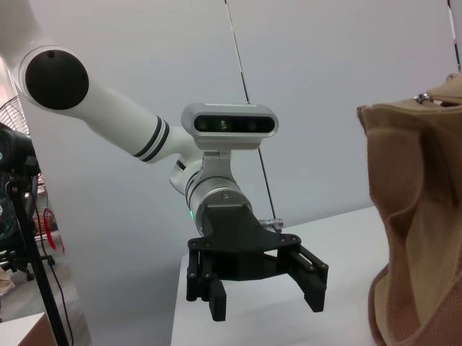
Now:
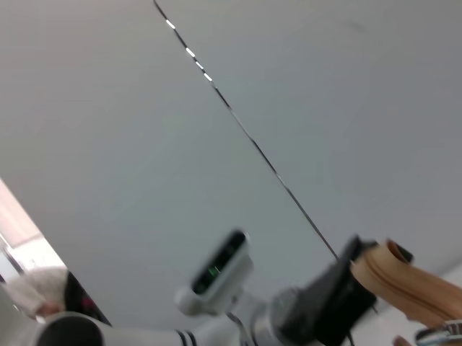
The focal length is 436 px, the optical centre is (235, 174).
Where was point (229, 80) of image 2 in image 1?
out of view
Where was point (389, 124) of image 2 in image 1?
[349, 82]
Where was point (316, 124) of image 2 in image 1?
[294, 58]
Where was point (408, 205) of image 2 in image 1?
[337, 154]
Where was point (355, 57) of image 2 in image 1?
[345, 17]
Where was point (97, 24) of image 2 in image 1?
out of view
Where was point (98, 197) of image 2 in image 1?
[78, 41]
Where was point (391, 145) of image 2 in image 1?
[344, 101]
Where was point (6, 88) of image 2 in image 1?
out of view
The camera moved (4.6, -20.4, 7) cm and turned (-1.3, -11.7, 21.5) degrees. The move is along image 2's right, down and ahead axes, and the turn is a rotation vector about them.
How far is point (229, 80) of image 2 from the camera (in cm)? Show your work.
Same point in image 1: out of view, so can't triangulate
Depth ≈ 70.2 cm
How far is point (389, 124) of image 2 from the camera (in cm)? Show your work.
Same point in image 1: (349, 82)
Lens distortion: small
With the camera's turn undone = (349, 82) rotated by (1.3, 11.7, -21.5) degrees = (401, 10)
Disparity in y = 10 - 124 = -114 px
Pixels from centre = 10 - 174 = -164 px
Depth = (focal length · move down - pixels from centre · move ahead) / disparity = (436 · (-20.4) - (-164) · 7) / (-114) = (-8894.4 - (-1148)) / (-114) = -7746.4 / (-114) = 68.0 cm
